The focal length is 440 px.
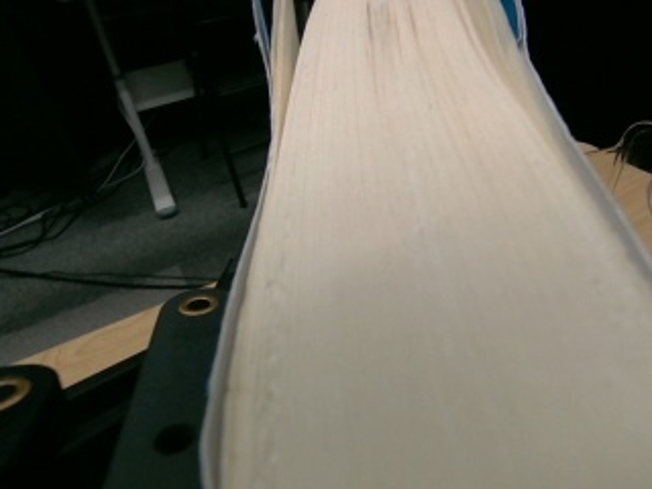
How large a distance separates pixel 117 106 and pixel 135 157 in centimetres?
25.2

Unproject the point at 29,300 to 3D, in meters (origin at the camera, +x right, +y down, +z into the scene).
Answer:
(-0.858, 0.163, 1.331)

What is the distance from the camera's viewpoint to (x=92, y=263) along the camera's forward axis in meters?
1.42

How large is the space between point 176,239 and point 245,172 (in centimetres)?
40.7

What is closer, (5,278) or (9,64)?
(9,64)

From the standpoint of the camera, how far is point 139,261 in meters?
1.42

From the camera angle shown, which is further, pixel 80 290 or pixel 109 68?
pixel 109 68

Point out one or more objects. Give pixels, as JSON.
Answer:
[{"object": "book", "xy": [435, 265]}]

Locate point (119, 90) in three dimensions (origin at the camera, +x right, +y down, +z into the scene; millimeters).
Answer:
(-727, -544, 1599)

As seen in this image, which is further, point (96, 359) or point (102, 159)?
point (102, 159)

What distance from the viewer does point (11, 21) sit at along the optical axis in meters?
1.20

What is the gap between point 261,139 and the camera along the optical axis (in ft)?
6.02

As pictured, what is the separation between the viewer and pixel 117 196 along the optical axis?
171.6cm

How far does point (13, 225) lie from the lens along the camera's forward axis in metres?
1.59

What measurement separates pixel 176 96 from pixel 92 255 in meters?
0.67

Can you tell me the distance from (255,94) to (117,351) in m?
1.22

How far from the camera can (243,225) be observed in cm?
150.7

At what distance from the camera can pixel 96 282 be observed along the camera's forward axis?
136.3 cm
